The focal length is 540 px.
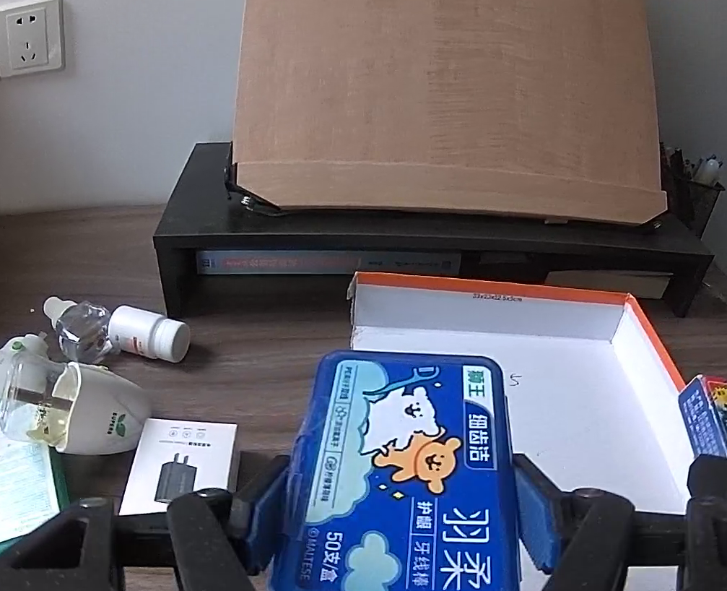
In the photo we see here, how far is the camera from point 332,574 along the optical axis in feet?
0.339

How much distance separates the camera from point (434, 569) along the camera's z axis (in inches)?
4.06

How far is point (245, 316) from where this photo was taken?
40.7cm

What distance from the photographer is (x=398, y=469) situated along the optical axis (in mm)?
124

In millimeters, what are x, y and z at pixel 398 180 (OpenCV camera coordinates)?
(25, -85, 390)

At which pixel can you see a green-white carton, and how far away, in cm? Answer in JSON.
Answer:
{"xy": [3, 487], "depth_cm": 22.9}

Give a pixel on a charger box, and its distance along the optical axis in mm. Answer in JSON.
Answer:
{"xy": [180, 465], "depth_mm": 265}

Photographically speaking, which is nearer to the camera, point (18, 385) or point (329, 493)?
point (329, 493)

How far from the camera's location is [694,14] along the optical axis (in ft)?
1.559

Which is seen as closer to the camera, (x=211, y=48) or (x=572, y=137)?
(x=572, y=137)

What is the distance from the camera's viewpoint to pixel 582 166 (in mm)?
424

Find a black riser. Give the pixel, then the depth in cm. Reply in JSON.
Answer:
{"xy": [433, 241], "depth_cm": 38.3}

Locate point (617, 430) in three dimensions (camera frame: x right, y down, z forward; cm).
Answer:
(17.5, 9.1, 33.2)

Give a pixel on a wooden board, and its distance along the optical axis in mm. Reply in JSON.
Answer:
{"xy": [440, 68], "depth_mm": 404}

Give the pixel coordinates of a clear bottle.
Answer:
(79,324)

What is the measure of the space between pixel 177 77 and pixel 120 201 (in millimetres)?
156

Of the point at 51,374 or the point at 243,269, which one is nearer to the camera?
the point at 51,374

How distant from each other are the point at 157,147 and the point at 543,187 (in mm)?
386

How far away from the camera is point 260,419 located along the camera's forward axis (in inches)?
12.85

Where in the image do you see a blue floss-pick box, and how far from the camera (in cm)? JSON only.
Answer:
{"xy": [404, 472], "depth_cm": 12.3}

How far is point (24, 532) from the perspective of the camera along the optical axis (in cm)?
21.1

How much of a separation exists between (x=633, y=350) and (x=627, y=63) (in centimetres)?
26.9

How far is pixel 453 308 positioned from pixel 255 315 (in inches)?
5.91
